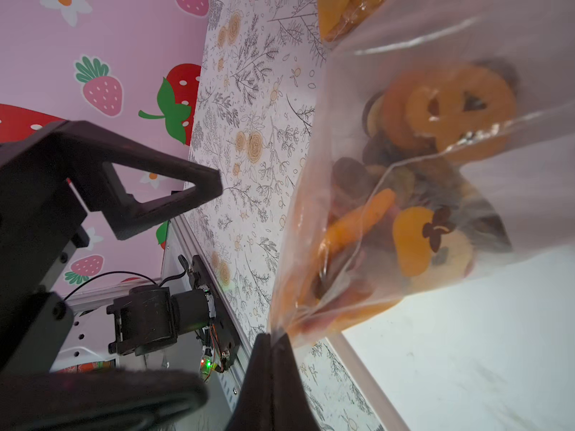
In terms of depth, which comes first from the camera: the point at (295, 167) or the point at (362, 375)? The point at (362, 375).
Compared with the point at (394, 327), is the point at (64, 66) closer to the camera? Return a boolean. False
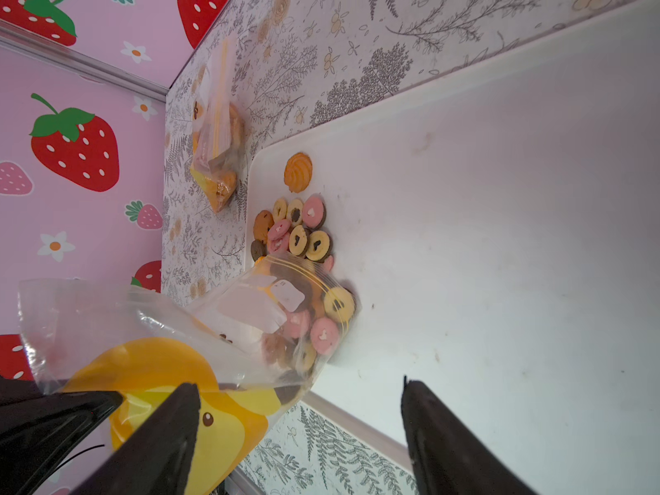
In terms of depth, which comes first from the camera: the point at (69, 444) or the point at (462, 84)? The point at (69, 444).
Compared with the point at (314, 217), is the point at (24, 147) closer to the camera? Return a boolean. False
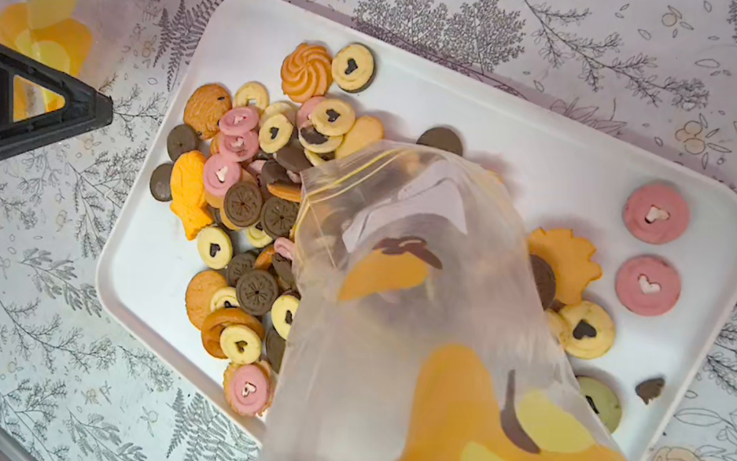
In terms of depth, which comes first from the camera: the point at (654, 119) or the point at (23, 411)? The point at (654, 119).
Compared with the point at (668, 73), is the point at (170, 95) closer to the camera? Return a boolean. False
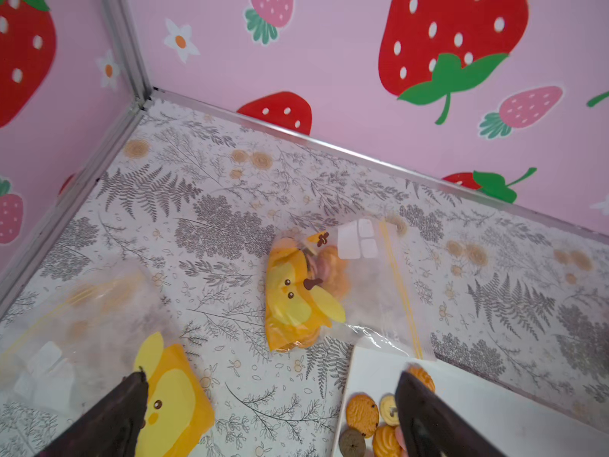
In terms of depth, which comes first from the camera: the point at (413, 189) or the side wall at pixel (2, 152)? The side wall at pixel (2, 152).
